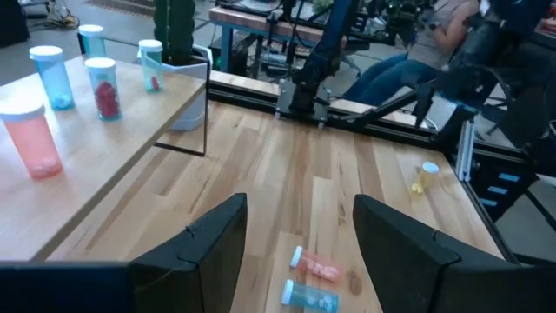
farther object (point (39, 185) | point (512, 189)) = point (512, 189)
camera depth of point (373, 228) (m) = 0.089
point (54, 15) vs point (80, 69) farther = point (54, 15)
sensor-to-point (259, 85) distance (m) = 0.802
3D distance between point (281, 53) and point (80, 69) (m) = 2.832
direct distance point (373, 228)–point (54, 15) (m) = 4.365
